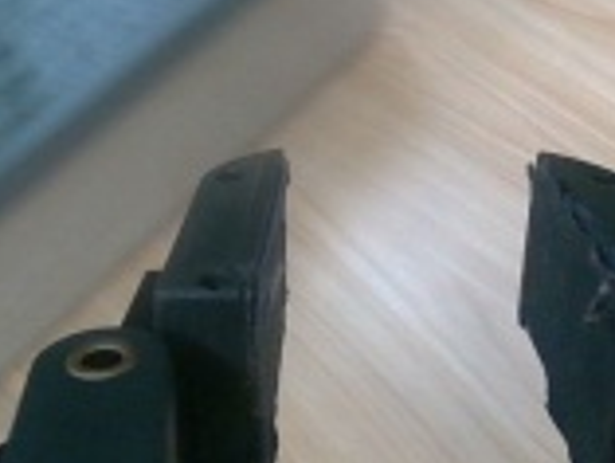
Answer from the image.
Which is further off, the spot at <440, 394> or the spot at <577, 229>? the spot at <440, 394>
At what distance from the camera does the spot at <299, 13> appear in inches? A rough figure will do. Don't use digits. ten inches
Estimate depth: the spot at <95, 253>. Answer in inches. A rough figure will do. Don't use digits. ten inches
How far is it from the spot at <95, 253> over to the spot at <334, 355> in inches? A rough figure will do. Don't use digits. three inches
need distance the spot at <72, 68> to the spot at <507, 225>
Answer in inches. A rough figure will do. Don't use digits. six inches
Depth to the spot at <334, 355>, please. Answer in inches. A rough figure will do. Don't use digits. ten inches
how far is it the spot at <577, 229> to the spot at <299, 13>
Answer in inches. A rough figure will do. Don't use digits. seven inches
